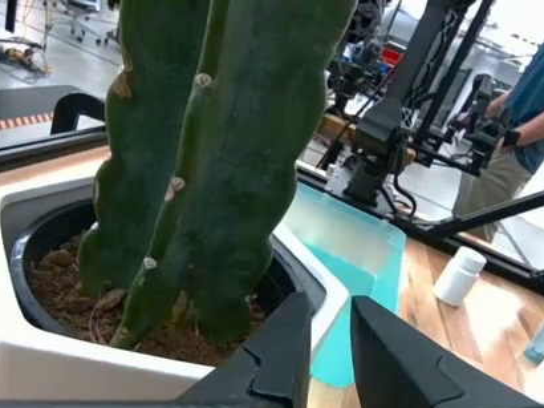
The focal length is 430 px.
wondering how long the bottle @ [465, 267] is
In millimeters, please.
80 mm.
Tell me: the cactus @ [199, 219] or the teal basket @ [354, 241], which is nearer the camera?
The cactus.
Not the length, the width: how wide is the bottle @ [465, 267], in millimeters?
41 mm.
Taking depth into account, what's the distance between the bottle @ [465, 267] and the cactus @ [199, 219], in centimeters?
49.3 cm.
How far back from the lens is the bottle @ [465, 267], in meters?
0.566 m.
